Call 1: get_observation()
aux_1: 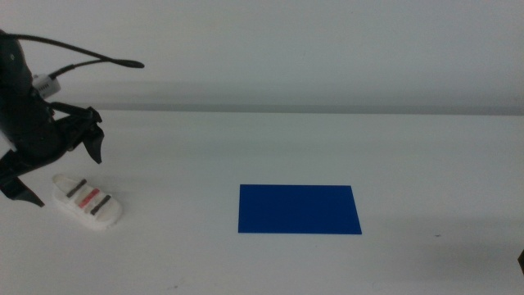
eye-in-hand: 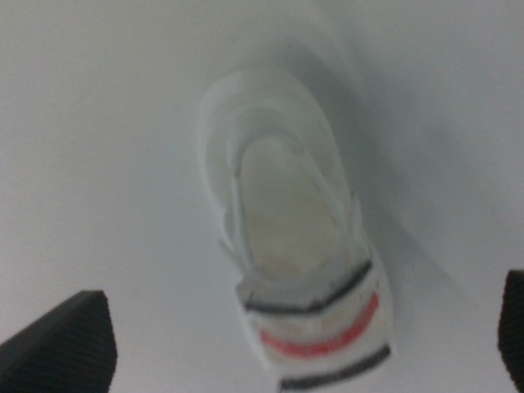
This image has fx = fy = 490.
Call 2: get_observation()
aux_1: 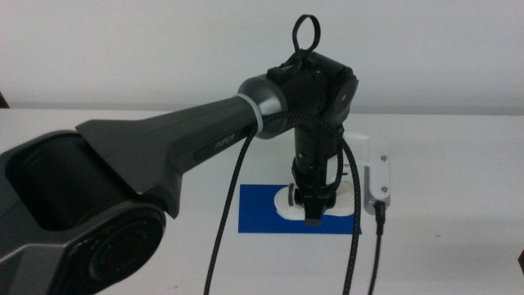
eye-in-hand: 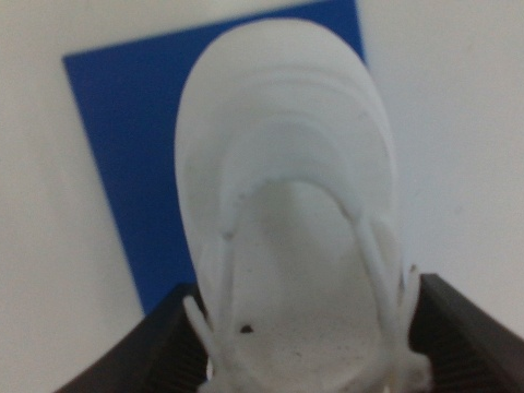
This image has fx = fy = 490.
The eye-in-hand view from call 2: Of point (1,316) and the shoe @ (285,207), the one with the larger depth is point (1,316).
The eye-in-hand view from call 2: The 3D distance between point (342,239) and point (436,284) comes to 2 cm.
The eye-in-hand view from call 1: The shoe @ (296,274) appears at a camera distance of 18 cm.
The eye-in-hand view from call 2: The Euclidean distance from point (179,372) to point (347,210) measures 5 cm.
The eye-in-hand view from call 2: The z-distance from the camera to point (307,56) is 12 cm.
